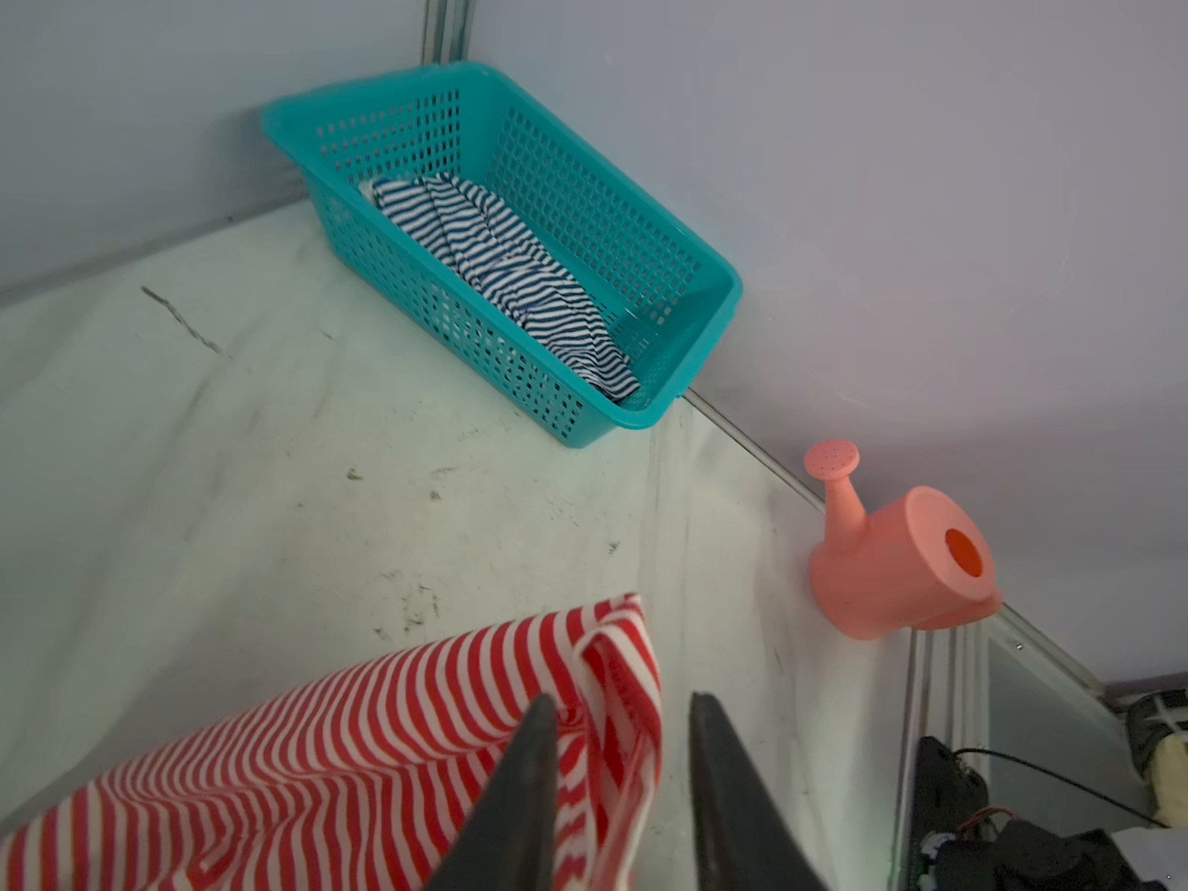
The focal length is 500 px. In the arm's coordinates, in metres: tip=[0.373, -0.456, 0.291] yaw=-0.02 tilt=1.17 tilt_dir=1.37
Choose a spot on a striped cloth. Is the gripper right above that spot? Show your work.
Striped cloth: at (317, 771)
Spot straight below the gripper: (626, 729)
Offset right in the picture ≈ -0.060 m
Offset up in the picture ≈ 0.009 m (as if seen from straight overhead; perspective puts the point's pixel below the landing spot)
Picture right, in the arm's axes = (cos(yaw), sin(yaw)) = (cos(-0.02), sin(-0.02)) = (1.000, -0.020)
Picture up, in the arm's axes = (-sin(yaw), cos(yaw)) = (0.020, 1.000)
Move = offset right × picture right + offset up × picture up = -0.060 × (1.000, -0.020) + 0.009 × (0.020, 1.000) = (-0.060, 0.010) m
New position = tip + move = (0.373, -0.456) + (-0.060, 0.010) = (0.313, -0.446) m
Length of the move = √((-0.060)² + 0.010²) = 0.061 m
Lined up (within 0.02 m)? 0.061 ≥ 0.02, so no
